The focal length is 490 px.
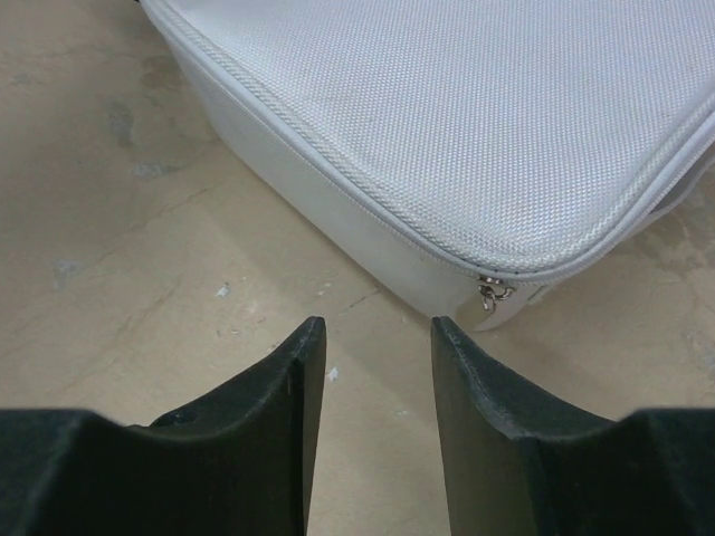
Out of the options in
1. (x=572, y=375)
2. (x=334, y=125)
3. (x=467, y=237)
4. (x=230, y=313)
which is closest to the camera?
(x=467, y=237)

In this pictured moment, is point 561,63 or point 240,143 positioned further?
point 240,143

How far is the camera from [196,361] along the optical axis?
0.241 m

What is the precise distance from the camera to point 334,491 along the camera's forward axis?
217mm

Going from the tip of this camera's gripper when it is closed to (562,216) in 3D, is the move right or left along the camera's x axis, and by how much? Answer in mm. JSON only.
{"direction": "right", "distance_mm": 58}

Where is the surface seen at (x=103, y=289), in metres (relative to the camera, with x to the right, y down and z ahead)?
(-0.131, 0.011, 0.256)

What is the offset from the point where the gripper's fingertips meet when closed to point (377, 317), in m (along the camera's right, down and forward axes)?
(0.004, 0.007, 0.094)

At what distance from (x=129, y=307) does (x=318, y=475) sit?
0.127m

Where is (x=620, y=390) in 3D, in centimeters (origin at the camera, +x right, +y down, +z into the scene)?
(12.6, 5.9, 22.5)

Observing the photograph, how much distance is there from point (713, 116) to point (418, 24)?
0.111 m

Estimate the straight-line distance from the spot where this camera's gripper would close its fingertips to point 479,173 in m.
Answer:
0.060

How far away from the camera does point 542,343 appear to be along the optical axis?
0.769 ft

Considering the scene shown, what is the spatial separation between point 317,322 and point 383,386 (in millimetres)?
104

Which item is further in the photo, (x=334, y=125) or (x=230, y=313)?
(x=230, y=313)

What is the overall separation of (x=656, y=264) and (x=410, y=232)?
16.6 cm

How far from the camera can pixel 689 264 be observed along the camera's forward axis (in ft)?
0.800

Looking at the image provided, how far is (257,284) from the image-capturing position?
253mm

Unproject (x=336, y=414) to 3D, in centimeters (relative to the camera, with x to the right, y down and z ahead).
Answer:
(-1.0, 6.9, 22.9)

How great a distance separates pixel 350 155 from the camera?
167 millimetres

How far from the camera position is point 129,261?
26.1 cm

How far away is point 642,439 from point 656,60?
18.6cm

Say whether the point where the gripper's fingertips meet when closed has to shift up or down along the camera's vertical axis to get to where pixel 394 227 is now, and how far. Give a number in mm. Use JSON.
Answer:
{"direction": "up", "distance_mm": 31}

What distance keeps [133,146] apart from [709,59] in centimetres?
28.1

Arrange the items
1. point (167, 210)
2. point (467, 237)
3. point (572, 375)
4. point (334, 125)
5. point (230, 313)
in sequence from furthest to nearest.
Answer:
point (167, 210) > point (230, 313) > point (572, 375) > point (334, 125) > point (467, 237)

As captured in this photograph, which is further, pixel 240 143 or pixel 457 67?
pixel 240 143

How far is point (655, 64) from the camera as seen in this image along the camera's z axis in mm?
171

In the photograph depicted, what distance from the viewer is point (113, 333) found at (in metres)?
0.248
